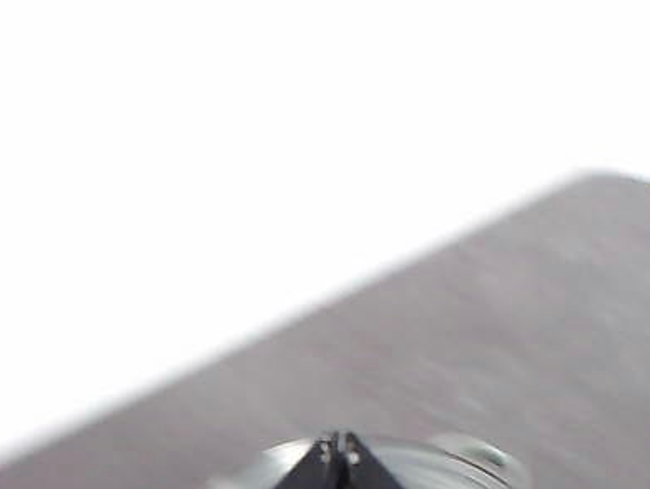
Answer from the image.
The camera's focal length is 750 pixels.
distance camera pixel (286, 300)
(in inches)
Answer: 37.1 inches.
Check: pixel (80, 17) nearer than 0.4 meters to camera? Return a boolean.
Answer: false
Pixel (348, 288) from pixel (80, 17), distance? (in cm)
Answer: Roughly 43.6 centimeters.
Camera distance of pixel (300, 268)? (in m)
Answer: Somewhere near 0.937 meters.
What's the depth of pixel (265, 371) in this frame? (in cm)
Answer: The camera is 82.2 centimeters from pixel (265, 371).
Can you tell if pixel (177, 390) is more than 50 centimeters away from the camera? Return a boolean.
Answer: true
